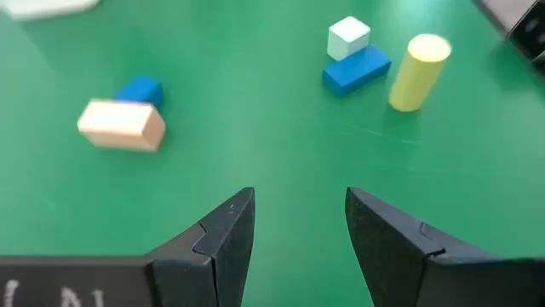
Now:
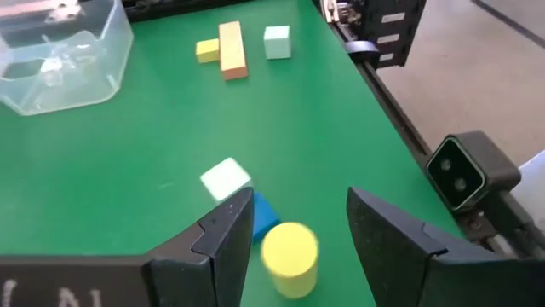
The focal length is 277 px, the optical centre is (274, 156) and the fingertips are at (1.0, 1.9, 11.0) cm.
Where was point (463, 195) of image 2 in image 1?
[542, 46]
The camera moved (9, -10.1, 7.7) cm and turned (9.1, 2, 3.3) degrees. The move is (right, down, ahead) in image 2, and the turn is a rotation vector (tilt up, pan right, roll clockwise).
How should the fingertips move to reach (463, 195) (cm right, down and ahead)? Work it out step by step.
Match in image 1: (542, 46)
Lens distortion: small
With the camera's turn undone = (542, 46) rotated by (-9.1, -2, -3.3) degrees = (506, 83)
Parallax in y = 83 - 195 = -112 px
Pixels from centre = 83 - 156 = -73 px
Depth = (focal length * move down - pixels from centre * move ahead) / parallax = (277 * (-10.1) - (-73) * 7.7) / (-112) = (-2797.7 - (-562.1)) / (-112) = -2235.6 / (-112) = 20.0 cm
Right of the camera ~ 13.8 cm
Down from the camera ~ 2.9 cm
From the fingertips = (right, down, depth) - fingertips = (13.8, 2.9, 20.0) - (1.0, 1.9, 11.0) = (12.8, 1.0, 9.0) cm
Would closing now pinch that exact spot? no
